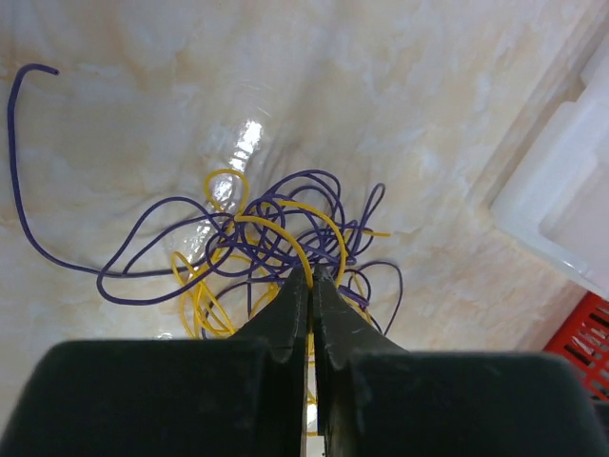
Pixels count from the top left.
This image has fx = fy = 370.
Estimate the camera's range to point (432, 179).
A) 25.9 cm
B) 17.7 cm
A
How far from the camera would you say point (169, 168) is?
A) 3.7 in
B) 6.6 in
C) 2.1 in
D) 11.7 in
B
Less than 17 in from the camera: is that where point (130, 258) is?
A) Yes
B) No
A
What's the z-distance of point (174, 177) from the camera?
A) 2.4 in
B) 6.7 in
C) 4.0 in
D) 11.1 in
B
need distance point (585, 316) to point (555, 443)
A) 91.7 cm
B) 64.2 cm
B
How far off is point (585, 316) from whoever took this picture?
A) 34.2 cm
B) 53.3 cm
B
